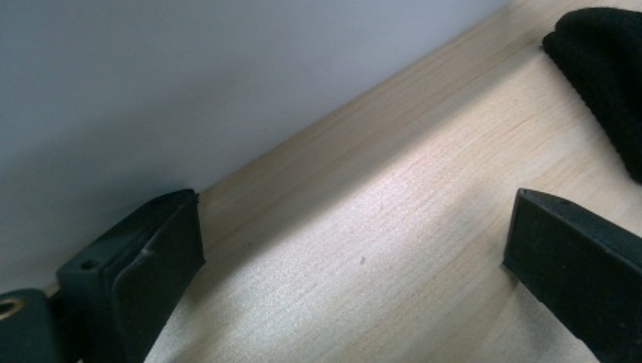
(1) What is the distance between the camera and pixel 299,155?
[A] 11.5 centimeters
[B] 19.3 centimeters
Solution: [A] 11.5 centimeters
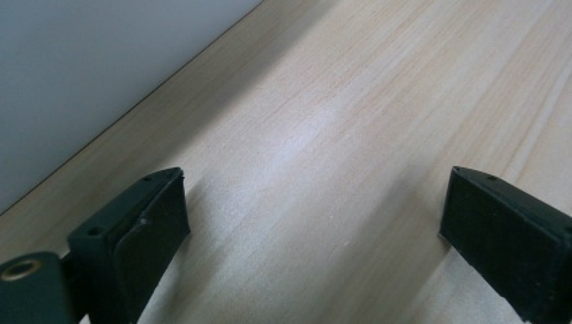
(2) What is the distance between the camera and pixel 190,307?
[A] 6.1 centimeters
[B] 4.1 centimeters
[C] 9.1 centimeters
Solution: [C] 9.1 centimeters
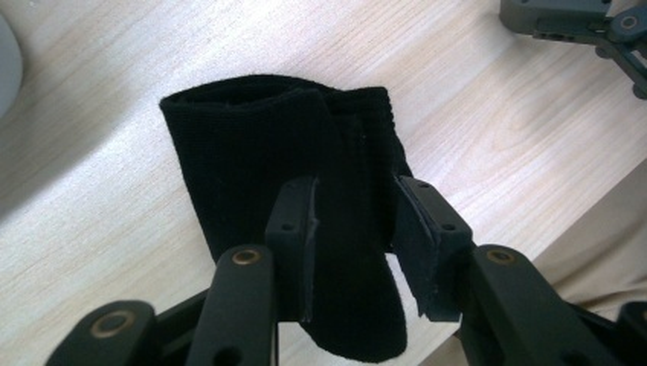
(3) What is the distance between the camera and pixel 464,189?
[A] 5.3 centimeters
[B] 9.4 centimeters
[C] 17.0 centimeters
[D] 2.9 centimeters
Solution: [C] 17.0 centimeters
